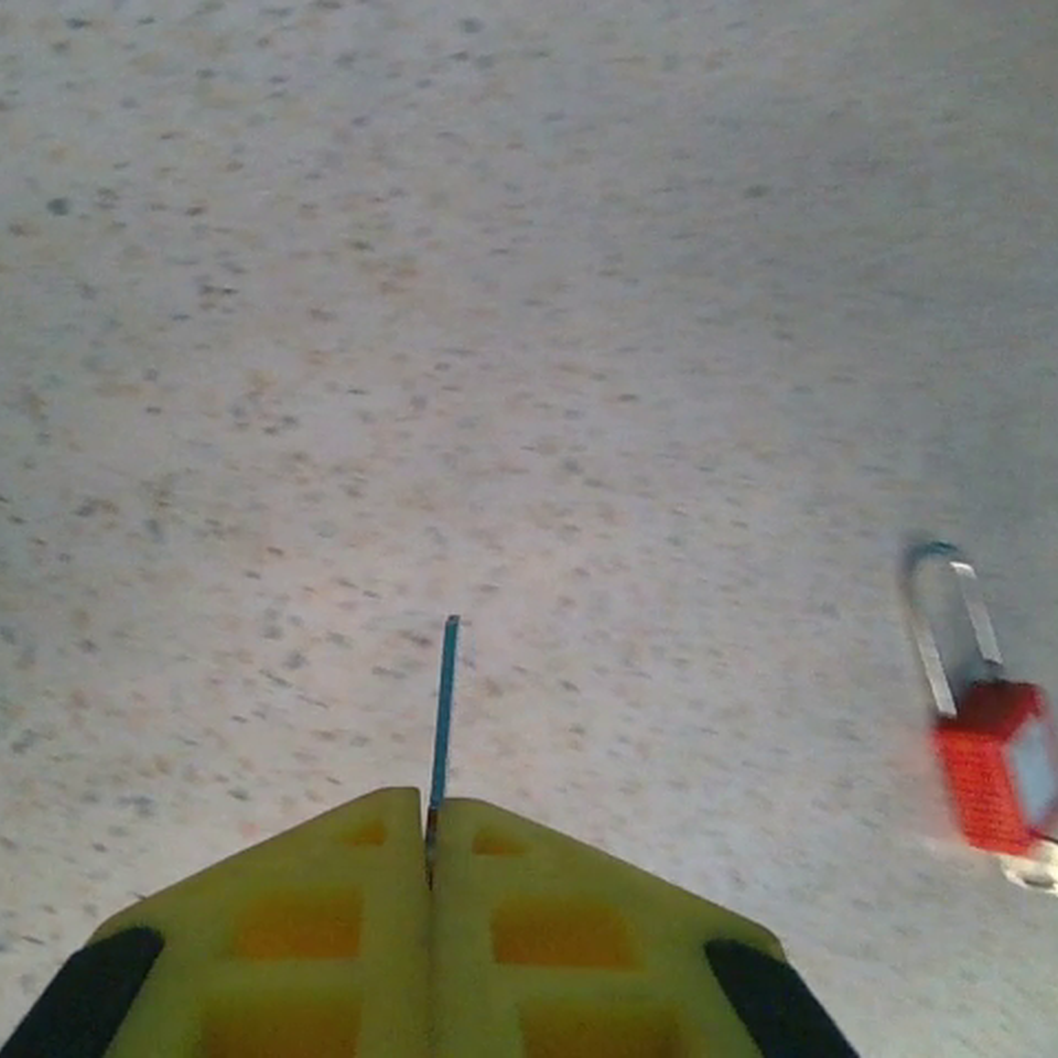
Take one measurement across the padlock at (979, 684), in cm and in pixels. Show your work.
Real size ≈ 12.8 cm
Edges: (936, 544), (1043, 889)
Size in pixels = sqrt((1043 - 936)^2 + (889 - 544)^2) = 361 px
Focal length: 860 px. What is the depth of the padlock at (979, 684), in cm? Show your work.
Distance from the camera = focal length * real size / size in pixels = 860 * 12.8 / 361 = 30.5 cm
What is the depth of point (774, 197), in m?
0.262
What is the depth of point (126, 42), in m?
0.154
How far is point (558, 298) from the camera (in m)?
0.208
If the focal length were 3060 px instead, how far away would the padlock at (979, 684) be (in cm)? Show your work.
Distance from the camera = focal length * real size / size in pixels = 3060 * 12.8 / 361 = 108.5 cm
